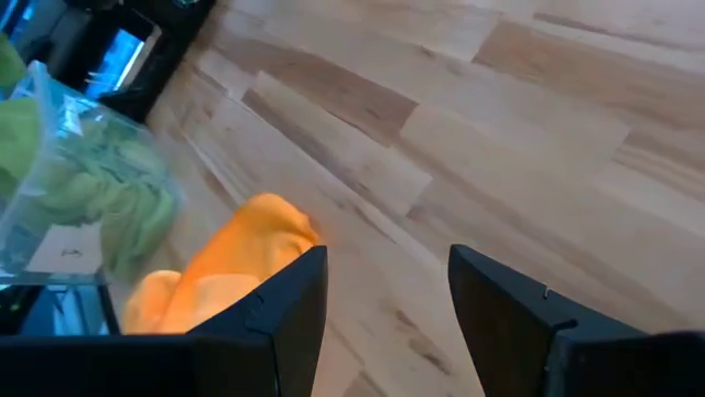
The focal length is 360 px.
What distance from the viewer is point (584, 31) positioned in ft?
0.756

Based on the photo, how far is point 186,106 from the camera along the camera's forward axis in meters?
0.513

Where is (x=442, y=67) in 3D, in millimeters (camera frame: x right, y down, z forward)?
(66, -105, 284)

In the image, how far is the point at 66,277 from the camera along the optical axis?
1.275 feet

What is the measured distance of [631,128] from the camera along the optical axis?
201mm

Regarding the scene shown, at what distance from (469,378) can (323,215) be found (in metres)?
0.166

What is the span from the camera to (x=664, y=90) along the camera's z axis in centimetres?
19.7

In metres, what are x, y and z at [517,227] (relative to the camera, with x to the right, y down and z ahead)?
(0.097, 0.017, 0.219)

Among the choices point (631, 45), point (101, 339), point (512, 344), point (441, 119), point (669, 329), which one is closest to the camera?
point (101, 339)

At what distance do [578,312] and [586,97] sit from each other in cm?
20.1

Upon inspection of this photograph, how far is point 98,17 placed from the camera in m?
0.764

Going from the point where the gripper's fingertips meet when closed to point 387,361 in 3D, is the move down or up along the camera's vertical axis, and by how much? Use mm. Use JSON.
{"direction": "down", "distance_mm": 90}

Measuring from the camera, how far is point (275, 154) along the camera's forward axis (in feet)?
1.207

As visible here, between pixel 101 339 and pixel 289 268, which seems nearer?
pixel 101 339

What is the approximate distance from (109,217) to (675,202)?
0.488 meters

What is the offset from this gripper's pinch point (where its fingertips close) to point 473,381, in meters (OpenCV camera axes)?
(0.056, 0.088, 0.099)

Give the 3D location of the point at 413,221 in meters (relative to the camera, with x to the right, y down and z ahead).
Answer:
(0.039, 0.016, 0.259)

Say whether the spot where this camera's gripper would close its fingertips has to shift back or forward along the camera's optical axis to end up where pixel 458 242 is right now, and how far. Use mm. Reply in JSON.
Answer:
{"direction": "forward", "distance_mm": 128}

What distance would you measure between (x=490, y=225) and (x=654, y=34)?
14.5cm

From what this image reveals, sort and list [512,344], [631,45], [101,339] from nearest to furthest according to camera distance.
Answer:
[101,339] → [512,344] → [631,45]

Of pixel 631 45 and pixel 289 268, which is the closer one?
pixel 289 268

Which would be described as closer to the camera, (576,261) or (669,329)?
(669,329)

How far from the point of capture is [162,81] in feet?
1.879

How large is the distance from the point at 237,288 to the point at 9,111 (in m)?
0.336

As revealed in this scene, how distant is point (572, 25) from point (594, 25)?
0.013 m

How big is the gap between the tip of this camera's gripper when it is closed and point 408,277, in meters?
0.146

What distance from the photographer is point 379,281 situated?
261 millimetres
